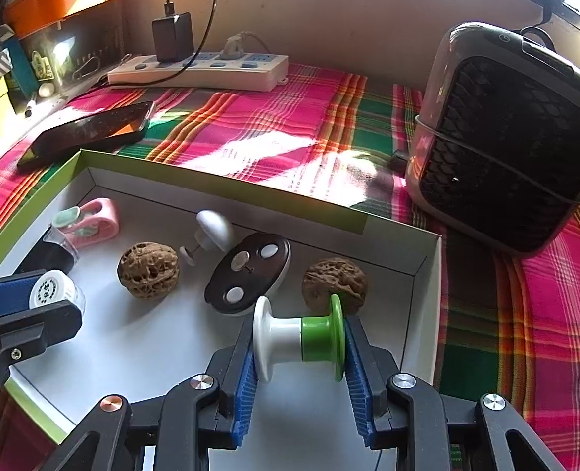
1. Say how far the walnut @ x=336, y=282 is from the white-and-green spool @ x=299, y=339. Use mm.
37 mm
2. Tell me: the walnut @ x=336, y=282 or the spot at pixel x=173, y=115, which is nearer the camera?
The walnut @ x=336, y=282
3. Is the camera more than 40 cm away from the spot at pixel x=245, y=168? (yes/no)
No
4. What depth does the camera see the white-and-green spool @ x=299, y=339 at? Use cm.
10.0 cm
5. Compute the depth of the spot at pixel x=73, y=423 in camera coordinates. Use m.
0.097 m
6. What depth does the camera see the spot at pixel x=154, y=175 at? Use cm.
17.0 cm
